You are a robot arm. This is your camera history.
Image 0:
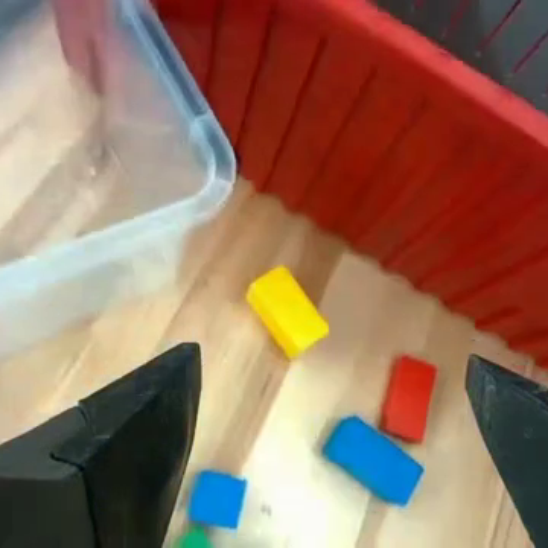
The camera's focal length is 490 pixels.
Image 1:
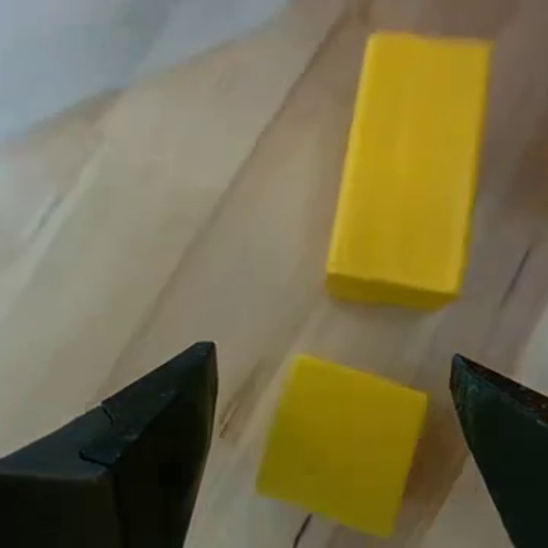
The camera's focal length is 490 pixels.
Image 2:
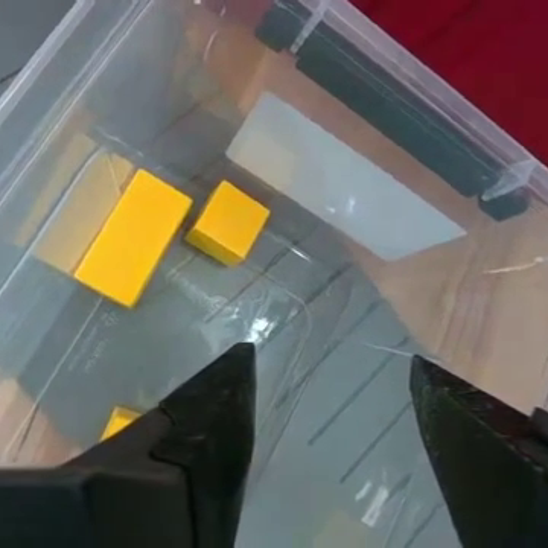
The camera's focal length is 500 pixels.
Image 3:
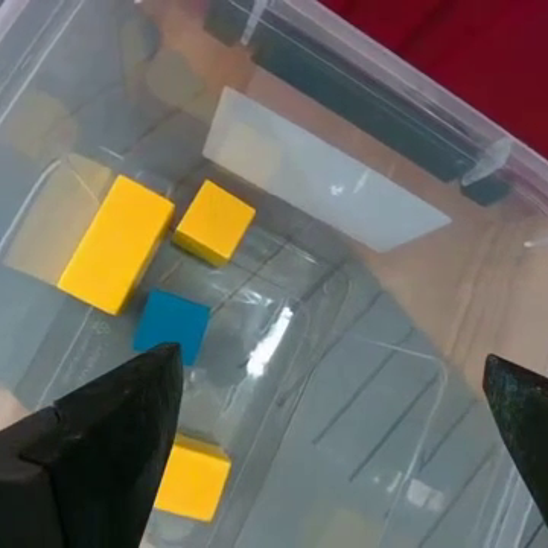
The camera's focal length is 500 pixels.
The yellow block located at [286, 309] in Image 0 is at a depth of 35.4cm.
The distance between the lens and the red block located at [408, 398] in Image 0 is 36.8cm.
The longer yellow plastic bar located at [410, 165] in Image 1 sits 11.4cm from the camera.
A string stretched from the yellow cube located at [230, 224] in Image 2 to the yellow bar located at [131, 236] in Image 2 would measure 4.9cm.
